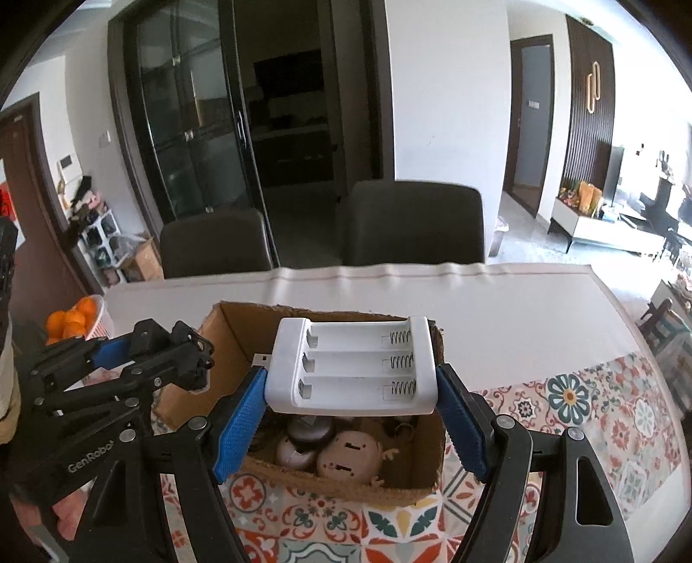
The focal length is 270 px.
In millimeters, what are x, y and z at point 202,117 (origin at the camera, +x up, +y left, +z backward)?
(996, 816, -1051)

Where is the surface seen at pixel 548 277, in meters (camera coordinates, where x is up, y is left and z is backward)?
(0.048, -0.460, -0.492)

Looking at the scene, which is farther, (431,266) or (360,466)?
(431,266)

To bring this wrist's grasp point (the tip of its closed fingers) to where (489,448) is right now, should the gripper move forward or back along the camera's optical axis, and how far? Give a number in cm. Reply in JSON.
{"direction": "back", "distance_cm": 6.8}

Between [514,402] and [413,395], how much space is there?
11.87 inches

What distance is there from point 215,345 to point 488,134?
1411 millimetres

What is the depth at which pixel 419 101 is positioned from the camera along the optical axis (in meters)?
0.937

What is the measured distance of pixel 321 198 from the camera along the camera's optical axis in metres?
2.751

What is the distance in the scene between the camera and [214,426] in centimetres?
7.1

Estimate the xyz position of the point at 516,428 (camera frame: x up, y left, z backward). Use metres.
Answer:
(-0.040, -0.052, -0.064)

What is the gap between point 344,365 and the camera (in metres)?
0.121

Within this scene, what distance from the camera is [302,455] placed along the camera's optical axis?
0.829ft

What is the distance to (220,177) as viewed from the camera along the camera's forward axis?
131.2cm

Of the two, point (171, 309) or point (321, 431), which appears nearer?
point (321, 431)

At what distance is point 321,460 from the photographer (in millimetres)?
240

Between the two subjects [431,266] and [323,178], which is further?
[323,178]

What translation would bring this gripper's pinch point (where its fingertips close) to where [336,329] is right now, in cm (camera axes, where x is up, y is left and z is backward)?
(2.1, 0.8, -0.4)

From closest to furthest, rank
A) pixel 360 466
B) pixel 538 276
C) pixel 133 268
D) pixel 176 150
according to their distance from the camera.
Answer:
pixel 360 466
pixel 538 276
pixel 176 150
pixel 133 268

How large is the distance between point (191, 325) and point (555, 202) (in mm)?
2797

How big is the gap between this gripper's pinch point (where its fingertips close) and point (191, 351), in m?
0.101

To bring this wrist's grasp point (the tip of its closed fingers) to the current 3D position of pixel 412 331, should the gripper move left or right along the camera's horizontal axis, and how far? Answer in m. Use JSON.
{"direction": "right", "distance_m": 0.029}

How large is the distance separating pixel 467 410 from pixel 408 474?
0.767 feet

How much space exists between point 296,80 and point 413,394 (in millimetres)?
3402

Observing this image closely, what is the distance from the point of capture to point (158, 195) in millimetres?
1322

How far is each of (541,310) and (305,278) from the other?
0.485 meters

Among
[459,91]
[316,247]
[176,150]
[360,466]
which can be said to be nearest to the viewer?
[360,466]

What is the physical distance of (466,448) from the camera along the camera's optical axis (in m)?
0.071
